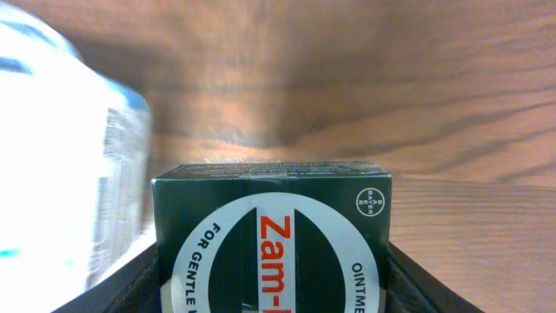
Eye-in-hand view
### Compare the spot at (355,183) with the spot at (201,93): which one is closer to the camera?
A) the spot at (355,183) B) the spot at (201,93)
A)

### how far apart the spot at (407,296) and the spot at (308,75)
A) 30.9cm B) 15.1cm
B)

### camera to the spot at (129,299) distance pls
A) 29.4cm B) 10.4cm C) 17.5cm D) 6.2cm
D)

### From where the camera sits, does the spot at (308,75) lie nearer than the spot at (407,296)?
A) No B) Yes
A)

